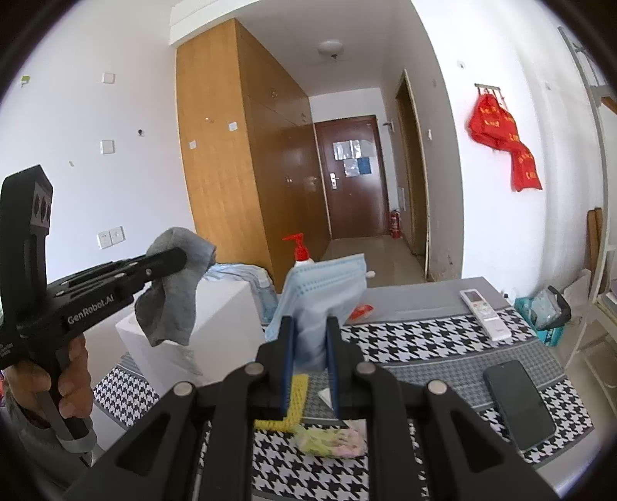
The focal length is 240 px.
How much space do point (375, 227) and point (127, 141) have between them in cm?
363.6

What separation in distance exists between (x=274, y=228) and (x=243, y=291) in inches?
56.12

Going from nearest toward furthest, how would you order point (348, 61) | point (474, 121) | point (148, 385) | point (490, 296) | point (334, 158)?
point (148, 385) < point (490, 296) < point (474, 121) < point (348, 61) < point (334, 158)

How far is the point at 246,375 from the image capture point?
0.220 feet

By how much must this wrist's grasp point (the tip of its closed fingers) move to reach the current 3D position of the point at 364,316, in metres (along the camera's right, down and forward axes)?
(0.115, 0.077, 0.351)

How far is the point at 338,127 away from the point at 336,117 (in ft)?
0.629

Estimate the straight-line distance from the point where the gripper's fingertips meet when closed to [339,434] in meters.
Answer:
0.205

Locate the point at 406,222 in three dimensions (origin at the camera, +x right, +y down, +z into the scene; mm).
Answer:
(1379, -568, 3123)

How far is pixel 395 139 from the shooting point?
2919mm

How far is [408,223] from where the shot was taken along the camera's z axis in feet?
9.651

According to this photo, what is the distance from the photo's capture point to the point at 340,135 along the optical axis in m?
3.433

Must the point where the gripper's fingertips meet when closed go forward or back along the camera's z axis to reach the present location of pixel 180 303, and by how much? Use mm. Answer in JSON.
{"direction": "forward", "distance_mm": 35}

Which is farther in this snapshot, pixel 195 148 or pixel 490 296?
pixel 195 148

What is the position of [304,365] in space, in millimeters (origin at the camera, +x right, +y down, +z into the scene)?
(-2, 53, 113)

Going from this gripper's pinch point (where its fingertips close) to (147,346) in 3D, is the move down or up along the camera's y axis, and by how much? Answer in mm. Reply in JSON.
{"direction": "down", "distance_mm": 75}

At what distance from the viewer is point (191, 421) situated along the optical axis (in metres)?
0.051

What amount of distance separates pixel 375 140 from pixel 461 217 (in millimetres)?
2748

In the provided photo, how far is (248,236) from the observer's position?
1.607 metres

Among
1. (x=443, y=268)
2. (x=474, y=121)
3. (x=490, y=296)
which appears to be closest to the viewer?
(x=490, y=296)

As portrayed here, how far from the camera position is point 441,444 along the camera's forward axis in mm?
39

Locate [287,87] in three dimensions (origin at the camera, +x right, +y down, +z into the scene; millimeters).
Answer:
(-250, -2043, 2207)

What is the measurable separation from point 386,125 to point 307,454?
3752 millimetres

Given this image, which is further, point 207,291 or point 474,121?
point 474,121

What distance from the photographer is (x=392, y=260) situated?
9.046 ft

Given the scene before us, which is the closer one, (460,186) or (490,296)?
(490,296)

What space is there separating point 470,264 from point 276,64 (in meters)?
2.595

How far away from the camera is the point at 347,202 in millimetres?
3804
